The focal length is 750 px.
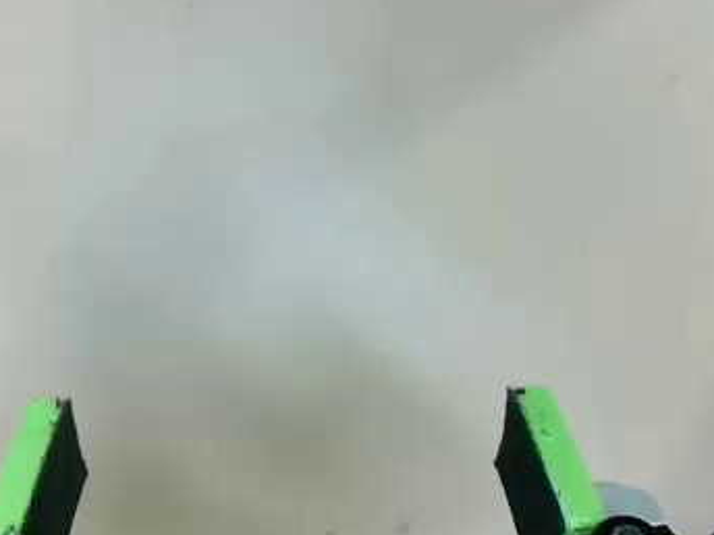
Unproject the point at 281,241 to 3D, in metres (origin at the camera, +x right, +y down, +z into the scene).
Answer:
(-0.025, -0.009, 0.250)

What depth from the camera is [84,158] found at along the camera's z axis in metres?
0.233

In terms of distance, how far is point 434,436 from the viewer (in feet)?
0.859

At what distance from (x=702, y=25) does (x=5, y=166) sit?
0.953 ft

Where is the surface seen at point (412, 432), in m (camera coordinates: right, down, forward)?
(0.020, 0.057, 0.260)

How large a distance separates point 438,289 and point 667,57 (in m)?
0.145

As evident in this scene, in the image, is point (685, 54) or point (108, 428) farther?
point (685, 54)

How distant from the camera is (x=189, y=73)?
0.243 meters

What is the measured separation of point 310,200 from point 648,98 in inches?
5.88

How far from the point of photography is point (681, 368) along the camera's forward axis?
0.291 m

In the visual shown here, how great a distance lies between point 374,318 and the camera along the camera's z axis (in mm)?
257

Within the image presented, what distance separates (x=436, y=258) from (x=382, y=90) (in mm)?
62

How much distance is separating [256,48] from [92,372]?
12.2cm

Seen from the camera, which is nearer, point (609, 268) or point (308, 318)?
point (308, 318)

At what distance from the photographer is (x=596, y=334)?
280 millimetres

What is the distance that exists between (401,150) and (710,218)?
0.142 m

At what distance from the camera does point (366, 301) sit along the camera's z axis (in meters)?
0.257

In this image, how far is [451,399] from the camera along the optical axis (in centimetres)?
26.4

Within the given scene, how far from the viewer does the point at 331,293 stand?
254 mm

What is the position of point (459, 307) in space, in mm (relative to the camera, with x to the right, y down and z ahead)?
(36, 14, 266)

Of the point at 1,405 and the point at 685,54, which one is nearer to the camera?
the point at 1,405
